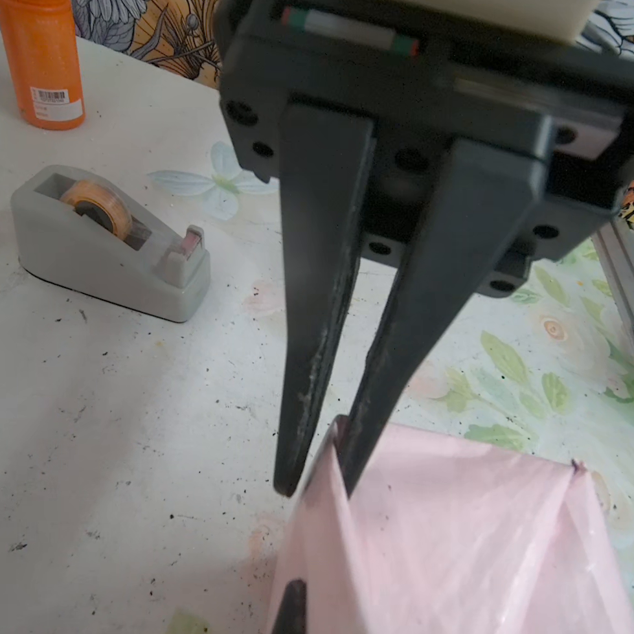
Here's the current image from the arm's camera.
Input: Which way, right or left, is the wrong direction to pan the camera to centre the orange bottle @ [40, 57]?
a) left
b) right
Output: b
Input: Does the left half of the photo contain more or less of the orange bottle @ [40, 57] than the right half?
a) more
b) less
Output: a
